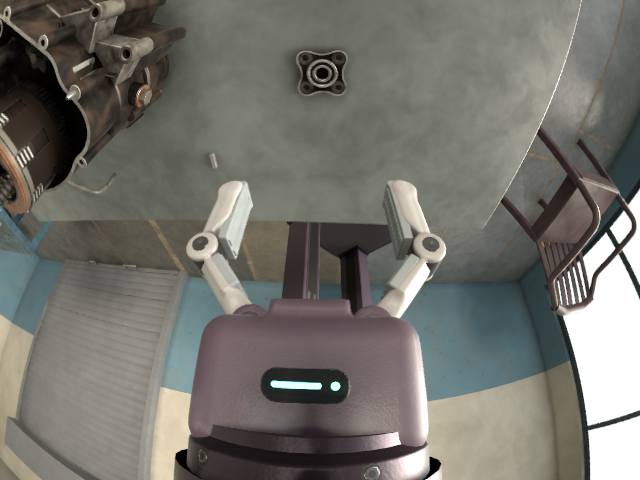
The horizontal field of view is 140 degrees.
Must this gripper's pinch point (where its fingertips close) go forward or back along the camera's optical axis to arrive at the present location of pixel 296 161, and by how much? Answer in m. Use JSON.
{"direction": "forward", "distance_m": 0.229}

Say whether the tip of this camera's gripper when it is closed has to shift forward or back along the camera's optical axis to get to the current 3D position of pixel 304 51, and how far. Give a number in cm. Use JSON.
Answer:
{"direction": "forward", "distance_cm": 10.7}

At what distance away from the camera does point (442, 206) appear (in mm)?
405

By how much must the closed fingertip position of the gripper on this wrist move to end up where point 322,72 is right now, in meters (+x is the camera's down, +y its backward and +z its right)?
(-0.165, -0.131, 0.004)

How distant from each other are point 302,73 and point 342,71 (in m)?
0.044

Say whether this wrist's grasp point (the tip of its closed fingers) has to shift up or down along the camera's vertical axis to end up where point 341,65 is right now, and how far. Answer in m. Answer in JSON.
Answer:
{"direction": "up", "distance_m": 0.169}

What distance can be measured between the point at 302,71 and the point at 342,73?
44mm

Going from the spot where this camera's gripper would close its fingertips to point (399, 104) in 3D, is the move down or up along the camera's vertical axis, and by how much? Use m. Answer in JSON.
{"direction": "up", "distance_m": 0.142}

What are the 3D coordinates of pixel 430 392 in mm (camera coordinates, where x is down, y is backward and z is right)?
(1111, -1570, 805)

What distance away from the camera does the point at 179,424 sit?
1.348 m

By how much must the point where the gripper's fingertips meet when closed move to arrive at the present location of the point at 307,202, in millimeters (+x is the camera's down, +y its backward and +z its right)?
(-38, -289, -18)

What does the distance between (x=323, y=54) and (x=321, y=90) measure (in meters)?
0.044

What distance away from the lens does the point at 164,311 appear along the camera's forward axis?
183.8 cm

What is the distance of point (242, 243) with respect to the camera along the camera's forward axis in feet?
5.727

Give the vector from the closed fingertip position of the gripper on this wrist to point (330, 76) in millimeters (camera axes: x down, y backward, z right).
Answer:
(-157, -129, 13)

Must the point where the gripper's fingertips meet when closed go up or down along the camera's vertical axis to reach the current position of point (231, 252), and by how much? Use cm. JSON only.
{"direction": "down", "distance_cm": 2.5}

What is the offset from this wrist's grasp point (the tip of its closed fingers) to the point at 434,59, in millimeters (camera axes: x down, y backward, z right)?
(-182, -108, 130)

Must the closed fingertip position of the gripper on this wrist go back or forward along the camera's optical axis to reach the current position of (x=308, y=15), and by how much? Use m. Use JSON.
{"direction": "forward", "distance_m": 0.080}

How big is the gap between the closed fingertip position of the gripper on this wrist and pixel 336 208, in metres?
0.301

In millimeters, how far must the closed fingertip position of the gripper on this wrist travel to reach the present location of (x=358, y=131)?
229
